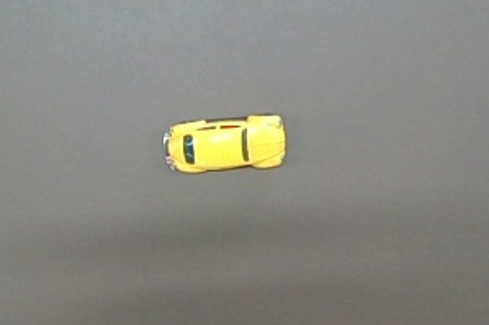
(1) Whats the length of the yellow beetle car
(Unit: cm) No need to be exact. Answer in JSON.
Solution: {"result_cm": 11}
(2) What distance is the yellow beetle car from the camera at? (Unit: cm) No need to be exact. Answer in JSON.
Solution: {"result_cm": 56}
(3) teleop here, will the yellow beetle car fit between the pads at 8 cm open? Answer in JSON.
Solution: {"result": true}
